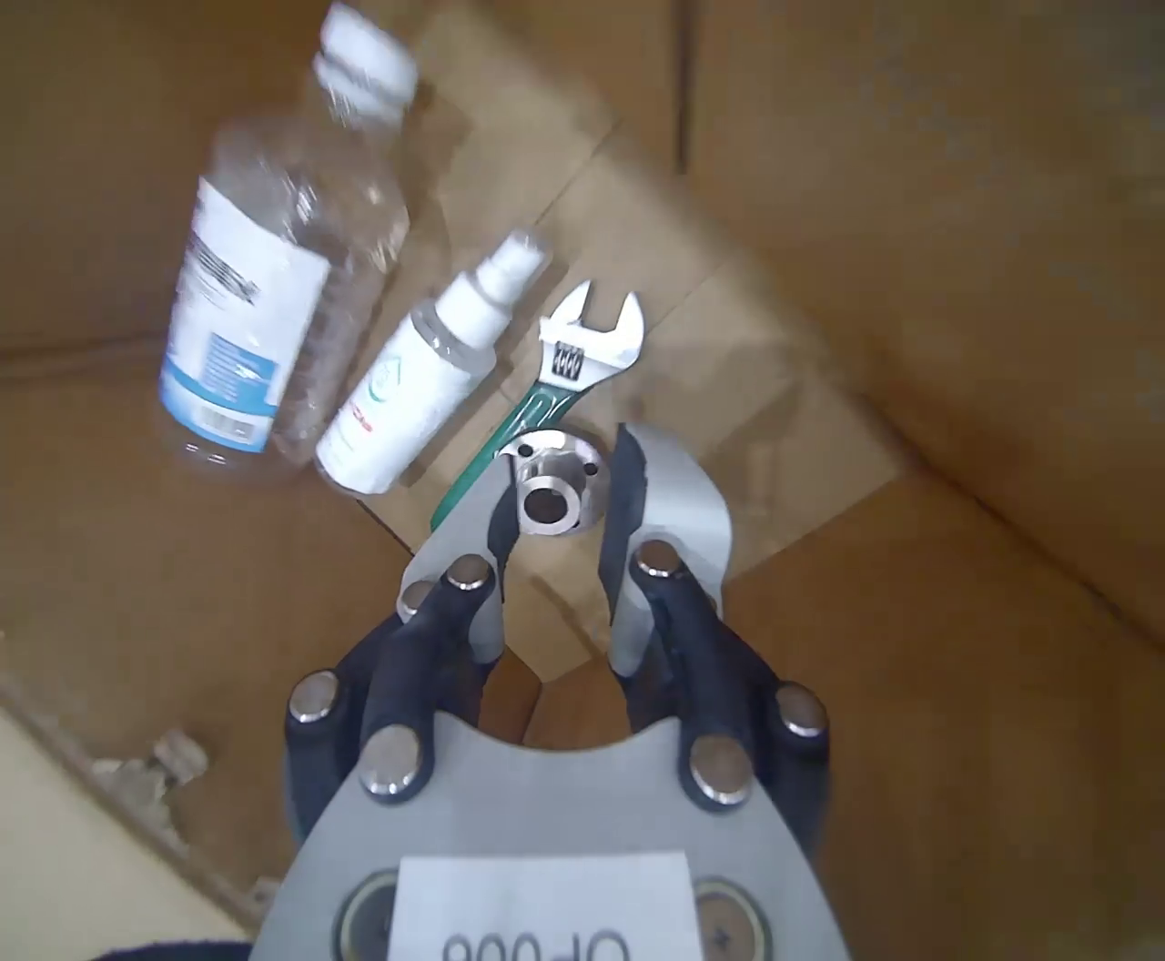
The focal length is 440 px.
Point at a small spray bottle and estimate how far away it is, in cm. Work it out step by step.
Location: (414, 383)
Edge pixels: (398, 329), (471, 392)
Size in pixels = sqrt((471 - 398)^2 + (392 - 329)^2) = 96 px
Actual size ≈ 3.6 cm
Distance from the camera = focal length * actual size / size in pixels = 440 * 3.6 / 96 = 16.5 cm
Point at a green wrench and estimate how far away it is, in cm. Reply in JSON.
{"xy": [582, 350], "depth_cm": 17.7}
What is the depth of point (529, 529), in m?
0.19
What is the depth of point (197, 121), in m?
0.15
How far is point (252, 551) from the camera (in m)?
0.19
